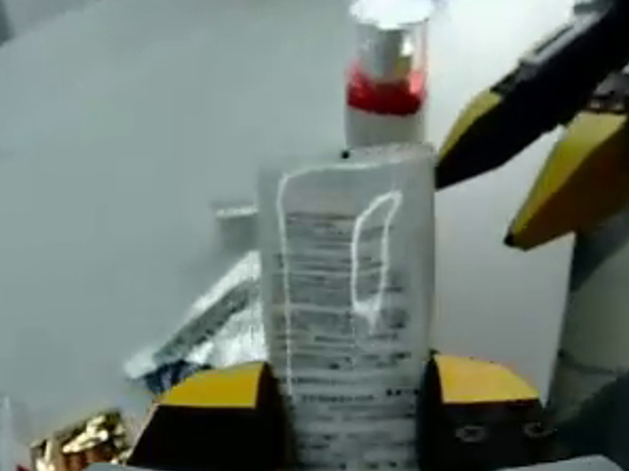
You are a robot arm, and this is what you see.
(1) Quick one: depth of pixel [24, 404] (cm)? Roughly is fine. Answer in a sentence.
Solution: From the viewpoint of this photo, pixel [24, 404] is 22 centimeters away.
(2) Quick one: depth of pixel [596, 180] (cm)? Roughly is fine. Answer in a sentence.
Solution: From the viewpoint of this photo, pixel [596, 180] is 10 centimeters away.
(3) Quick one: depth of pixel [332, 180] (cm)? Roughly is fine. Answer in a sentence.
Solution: From the viewpoint of this photo, pixel [332, 180] is 10 centimeters away.
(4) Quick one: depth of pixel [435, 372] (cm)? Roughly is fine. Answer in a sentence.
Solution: From the viewpoint of this photo, pixel [435, 372] is 10 centimeters away.
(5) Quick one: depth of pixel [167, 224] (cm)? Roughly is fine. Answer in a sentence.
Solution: From the viewpoint of this photo, pixel [167, 224] is 33 centimeters away.
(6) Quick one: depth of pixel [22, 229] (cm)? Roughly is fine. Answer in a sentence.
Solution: From the viewpoint of this photo, pixel [22, 229] is 34 centimeters away.
